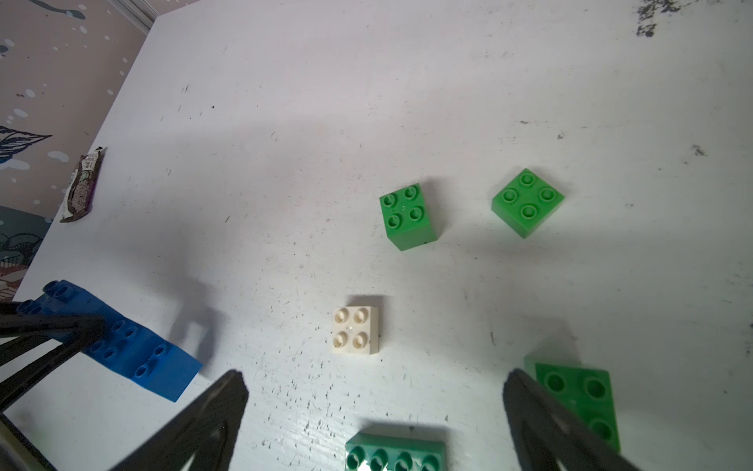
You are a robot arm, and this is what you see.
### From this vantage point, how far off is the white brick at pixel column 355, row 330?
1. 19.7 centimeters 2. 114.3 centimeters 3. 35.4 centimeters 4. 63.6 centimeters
1

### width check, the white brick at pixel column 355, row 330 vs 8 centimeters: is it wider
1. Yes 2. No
2

